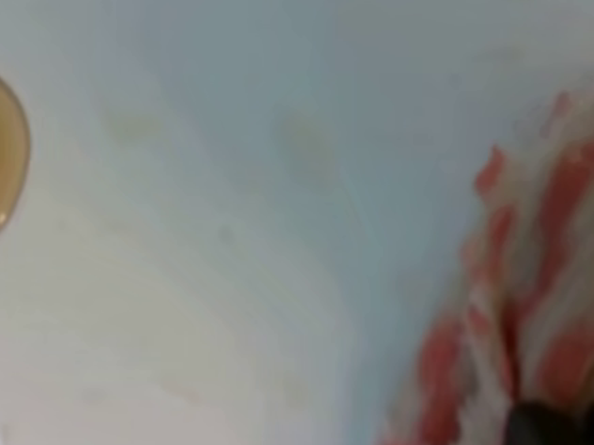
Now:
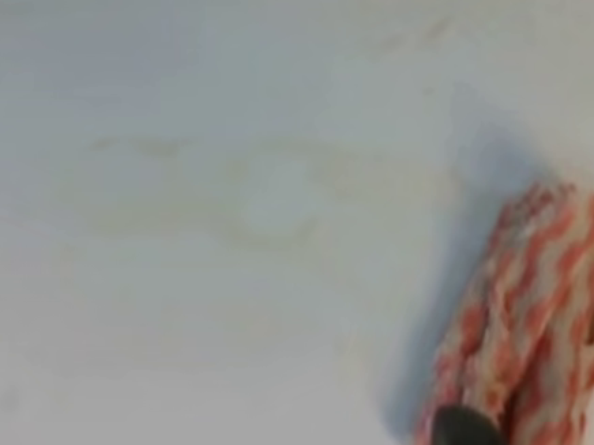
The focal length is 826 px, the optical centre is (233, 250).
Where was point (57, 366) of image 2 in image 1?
[22, 336]
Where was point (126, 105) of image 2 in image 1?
out of view
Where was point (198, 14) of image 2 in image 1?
out of view
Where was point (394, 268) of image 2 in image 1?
out of view
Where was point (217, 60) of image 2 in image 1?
out of view
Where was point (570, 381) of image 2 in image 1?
out of view
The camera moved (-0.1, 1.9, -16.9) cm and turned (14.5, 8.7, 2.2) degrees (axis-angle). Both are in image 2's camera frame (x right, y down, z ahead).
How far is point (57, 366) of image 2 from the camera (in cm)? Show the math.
In image 1: (22, 336)
Lens distortion: small
Without the rotation = (22, 336) rotated by (-14.5, -8.7, -2.2) degrees = (-129, 581)
Shift in y = 581 − 366 = 215 px
Pixels from centre = 581 − 250 = 331 px
Depth = (focal length × move down − pixels from centre × move ahead) ÷ shift = (826 × 1.9 − 331 × (-16.9)) ÷ 215 = (1569.4 − (-5593.9)) ÷ 215 = 7163.3 ÷ 215 = 33.3 cm
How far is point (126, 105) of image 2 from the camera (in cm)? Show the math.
In image 1: out of view, so can't triangulate
Estimated depth ≈ 36.1 cm
